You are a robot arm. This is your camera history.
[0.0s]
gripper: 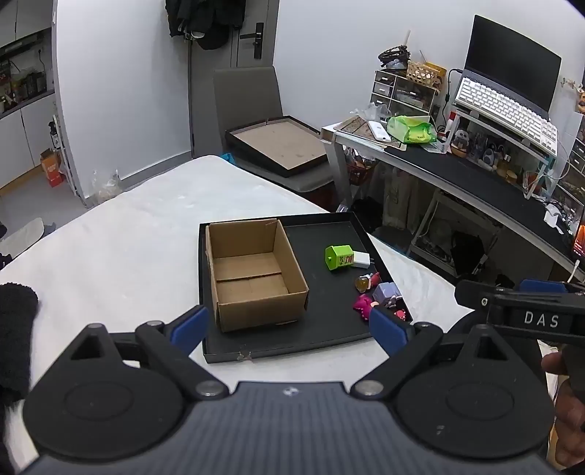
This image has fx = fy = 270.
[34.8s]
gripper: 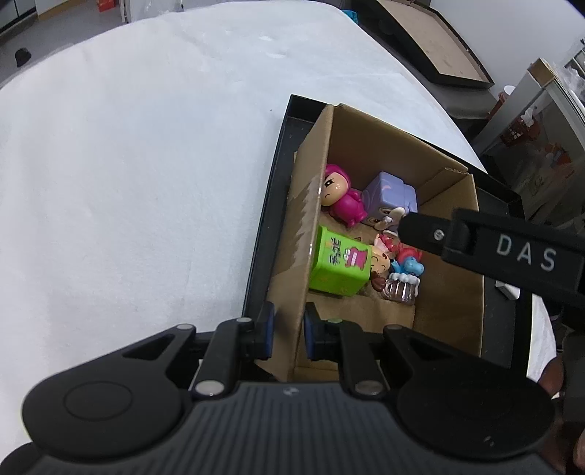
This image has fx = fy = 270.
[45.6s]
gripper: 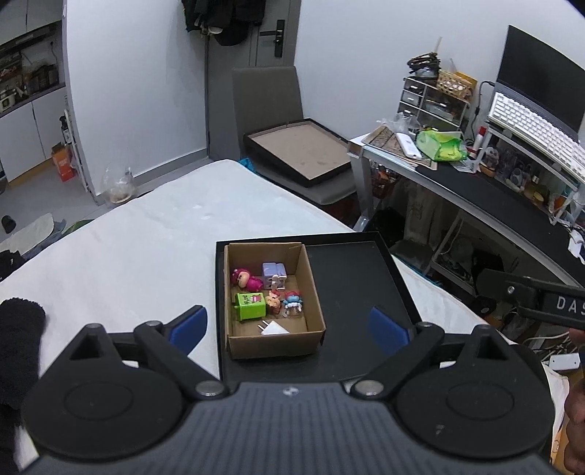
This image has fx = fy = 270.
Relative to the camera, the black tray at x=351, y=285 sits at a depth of 0.563 metres.
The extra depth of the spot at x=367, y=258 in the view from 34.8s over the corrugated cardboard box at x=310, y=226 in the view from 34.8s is 0.057 metres.
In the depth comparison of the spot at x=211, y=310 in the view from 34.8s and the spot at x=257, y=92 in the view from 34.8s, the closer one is the spot at x=211, y=310 in the view from 34.8s.
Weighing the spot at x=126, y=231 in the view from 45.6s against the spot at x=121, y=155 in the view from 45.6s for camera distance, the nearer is the spot at x=126, y=231 in the view from 45.6s.
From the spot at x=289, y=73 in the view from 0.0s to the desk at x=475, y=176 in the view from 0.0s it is 0.918 metres.
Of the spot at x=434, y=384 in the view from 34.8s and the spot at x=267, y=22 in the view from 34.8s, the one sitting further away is the spot at x=267, y=22 in the view from 34.8s.
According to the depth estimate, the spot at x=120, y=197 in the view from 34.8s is 0.216 metres from the camera.
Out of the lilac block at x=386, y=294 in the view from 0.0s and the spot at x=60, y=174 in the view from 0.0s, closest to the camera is the lilac block at x=386, y=294 in the view from 0.0s.
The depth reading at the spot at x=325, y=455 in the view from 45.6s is 0.039 metres.
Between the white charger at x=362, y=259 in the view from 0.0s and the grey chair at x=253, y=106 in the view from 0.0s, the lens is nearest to the white charger.
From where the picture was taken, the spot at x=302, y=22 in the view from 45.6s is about 0.892 metres away.
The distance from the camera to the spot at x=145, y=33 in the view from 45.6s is 0.985 metres.
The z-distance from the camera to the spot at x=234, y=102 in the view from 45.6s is 0.878 metres.
